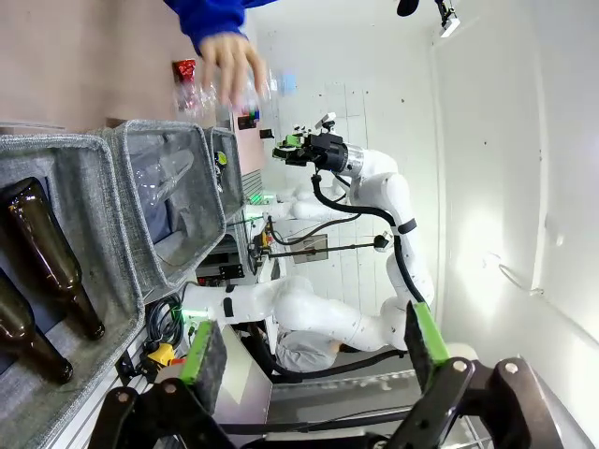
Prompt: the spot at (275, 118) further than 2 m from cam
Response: yes

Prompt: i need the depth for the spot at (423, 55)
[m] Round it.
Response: about 3.1 m

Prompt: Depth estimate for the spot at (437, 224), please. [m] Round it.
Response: about 3.6 m

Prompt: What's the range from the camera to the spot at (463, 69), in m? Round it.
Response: about 2.6 m

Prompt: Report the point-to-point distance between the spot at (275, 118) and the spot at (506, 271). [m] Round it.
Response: about 2.6 m

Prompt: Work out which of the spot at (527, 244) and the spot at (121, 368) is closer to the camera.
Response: the spot at (121, 368)

